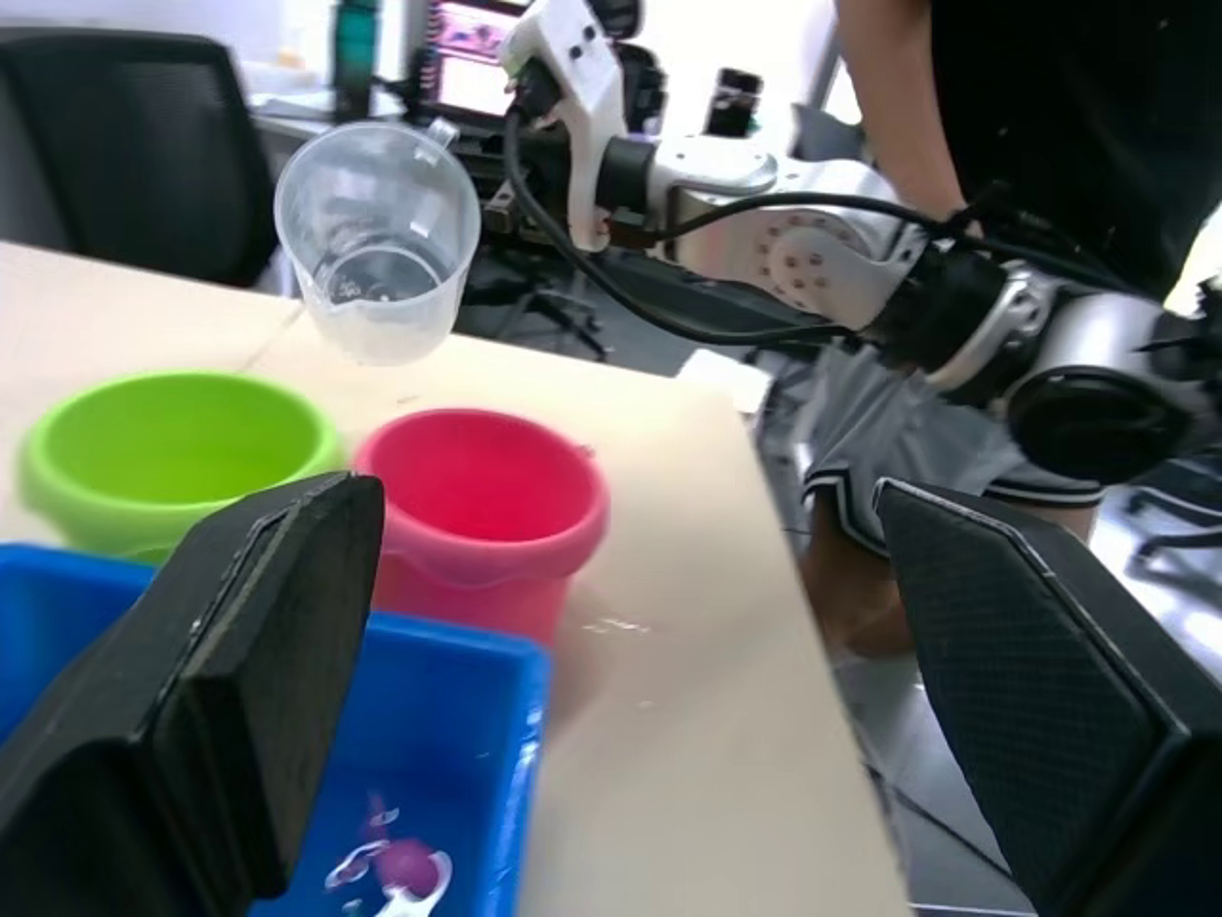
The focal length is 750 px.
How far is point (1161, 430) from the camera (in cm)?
30.2
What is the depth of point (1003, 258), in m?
0.34
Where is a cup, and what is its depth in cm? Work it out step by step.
Pixel: (377, 234)
Opposite edges: (341, 127), (432, 350)
Size in pixels = √((432 - 341)² + (350 - 127)²) = 241 px
Real size ≈ 11.6 cm
Distance from the camera = focal length × real size / size in pixels = 750 × 11.6 / 241 = 36.1 cm
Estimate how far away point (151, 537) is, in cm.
26.6
